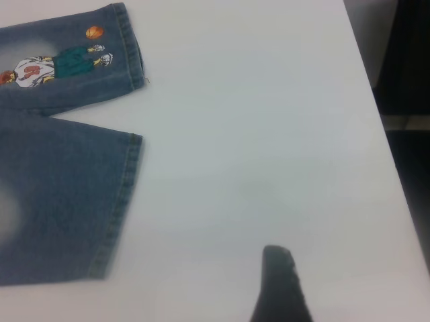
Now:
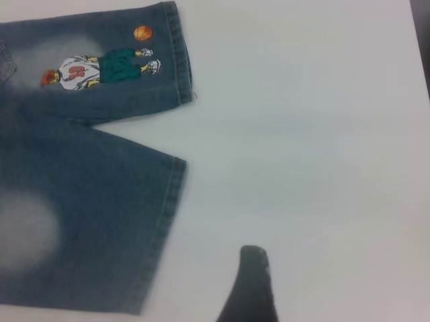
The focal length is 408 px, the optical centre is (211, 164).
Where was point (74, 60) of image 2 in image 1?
[29, 60]
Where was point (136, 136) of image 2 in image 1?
[93, 120]
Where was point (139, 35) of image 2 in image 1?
[91, 34]
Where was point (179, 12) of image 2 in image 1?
[128, 11]
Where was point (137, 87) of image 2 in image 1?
[91, 78]
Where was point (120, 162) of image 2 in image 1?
[78, 144]
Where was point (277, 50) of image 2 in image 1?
[220, 35]
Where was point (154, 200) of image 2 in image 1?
[113, 174]
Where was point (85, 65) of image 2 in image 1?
[40, 64]
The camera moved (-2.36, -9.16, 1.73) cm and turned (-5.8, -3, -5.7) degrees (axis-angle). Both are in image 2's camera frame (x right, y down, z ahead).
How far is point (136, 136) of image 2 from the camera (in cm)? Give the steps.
Same point in image 1: (93, 120)
Lens distortion: small
Corrected for the turn = (93, 120) rotated by (5.8, 3, 5.7) degrees = (121, 68)
Parallax in y = 68 − 136 = -68 px
Pixels from centre = 68 − 164 = -96 px
Depth = (focal length × move down − pixels from centre × move ahead) / parallax = (408 × (-9.16) − (-96) × 1.73) / (-68) = (-3737.28 − (-166.08)) / (-68) = -3571.2 / (-68) = 52.5 cm
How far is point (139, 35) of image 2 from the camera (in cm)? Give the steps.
Same point in image 1: (91, 34)
Lens distortion: small
Corrected for the turn = (91, 34) rotated by (5.8, 3, 5.7) degrees = (125, -22)
Parallax in y = -22 − 35 = -57 px
Pixels from centre = -22 − 164 = -186 px
Depth = (focal length × move down − pixels from centre × move ahead) / parallax = (408 × (-9.16) − (-186) × 1.73) / (-57) = (-3737.28 − (-321.78)) / (-57) = -3415.5 / (-57) = 59.9 cm
